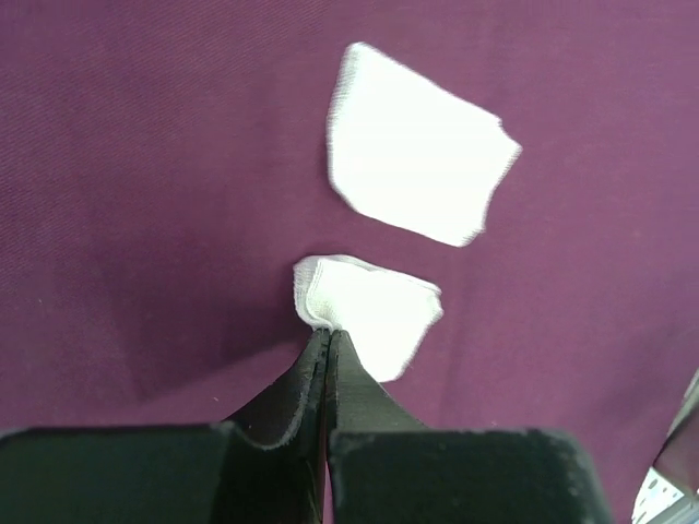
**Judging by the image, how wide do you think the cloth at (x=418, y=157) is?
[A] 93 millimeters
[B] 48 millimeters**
B

